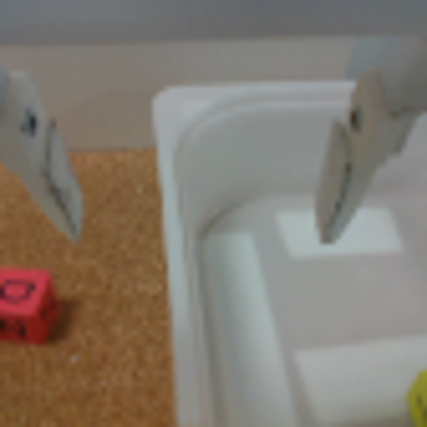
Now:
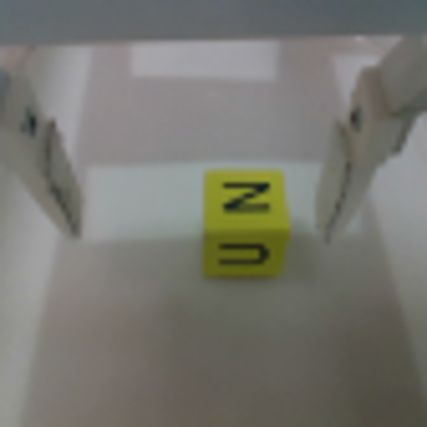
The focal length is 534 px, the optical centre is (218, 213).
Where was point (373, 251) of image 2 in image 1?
out of view
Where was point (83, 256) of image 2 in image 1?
out of view
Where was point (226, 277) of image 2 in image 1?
out of view
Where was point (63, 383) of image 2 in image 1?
out of view
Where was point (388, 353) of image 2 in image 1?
out of view
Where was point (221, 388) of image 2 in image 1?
out of view
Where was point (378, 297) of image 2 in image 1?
out of view
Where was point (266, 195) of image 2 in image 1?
out of view
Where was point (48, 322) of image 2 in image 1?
out of view
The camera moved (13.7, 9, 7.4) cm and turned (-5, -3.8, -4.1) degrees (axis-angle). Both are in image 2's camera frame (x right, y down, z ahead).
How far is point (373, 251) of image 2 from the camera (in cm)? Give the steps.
Match in image 1: out of view, so can't triangulate
Estimated depth ≈ 25.6 cm
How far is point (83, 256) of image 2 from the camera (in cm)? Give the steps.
Match in image 1: out of view, so can't triangulate
Estimated depth ≈ 24.7 cm
